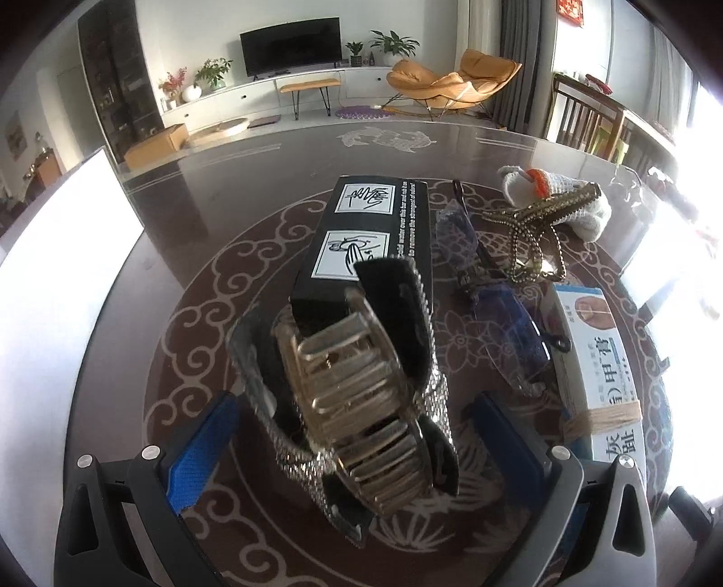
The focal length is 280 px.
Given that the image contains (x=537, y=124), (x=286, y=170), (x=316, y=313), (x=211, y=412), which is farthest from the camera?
(x=537, y=124)

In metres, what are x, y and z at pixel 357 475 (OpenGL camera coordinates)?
(0.001, -0.046, -0.070)

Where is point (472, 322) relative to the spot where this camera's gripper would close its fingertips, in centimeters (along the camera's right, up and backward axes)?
(6.2, 3.1, -0.7)

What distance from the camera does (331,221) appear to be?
0.135m

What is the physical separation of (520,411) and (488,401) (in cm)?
3.0

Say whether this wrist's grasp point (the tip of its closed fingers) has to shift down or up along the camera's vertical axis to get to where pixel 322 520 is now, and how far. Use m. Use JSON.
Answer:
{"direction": "down", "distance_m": 0.048}

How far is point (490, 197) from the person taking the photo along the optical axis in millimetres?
207

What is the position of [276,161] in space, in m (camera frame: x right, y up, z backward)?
(-0.084, 0.165, -0.260)

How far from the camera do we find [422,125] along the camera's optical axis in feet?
1.044

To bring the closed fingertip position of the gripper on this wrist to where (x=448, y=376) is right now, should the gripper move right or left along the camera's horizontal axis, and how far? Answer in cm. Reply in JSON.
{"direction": "right", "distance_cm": 4.4}

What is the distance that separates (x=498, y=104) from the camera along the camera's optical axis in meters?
1.690

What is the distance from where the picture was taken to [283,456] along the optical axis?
0.068m

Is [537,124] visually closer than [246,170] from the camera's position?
No

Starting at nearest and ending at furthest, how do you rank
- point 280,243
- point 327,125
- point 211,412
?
point 211,412, point 280,243, point 327,125

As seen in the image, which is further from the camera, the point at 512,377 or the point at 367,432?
the point at 512,377

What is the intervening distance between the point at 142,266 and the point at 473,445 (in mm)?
259

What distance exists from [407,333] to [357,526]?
0.222ft

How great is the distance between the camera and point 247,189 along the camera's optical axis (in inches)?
8.97

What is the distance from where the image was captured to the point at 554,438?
0.323 ft

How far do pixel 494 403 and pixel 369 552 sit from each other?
0.078m

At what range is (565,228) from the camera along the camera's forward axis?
186mm

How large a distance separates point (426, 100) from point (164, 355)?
1878 mm

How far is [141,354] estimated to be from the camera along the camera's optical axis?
134 millimetres

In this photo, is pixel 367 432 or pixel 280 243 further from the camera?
pixel 280 243

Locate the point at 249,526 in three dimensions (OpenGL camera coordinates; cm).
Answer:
(-4.4, -8.9, -8.5)

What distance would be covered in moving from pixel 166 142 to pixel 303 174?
8.291 feet

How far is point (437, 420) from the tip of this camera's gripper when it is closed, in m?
0.060
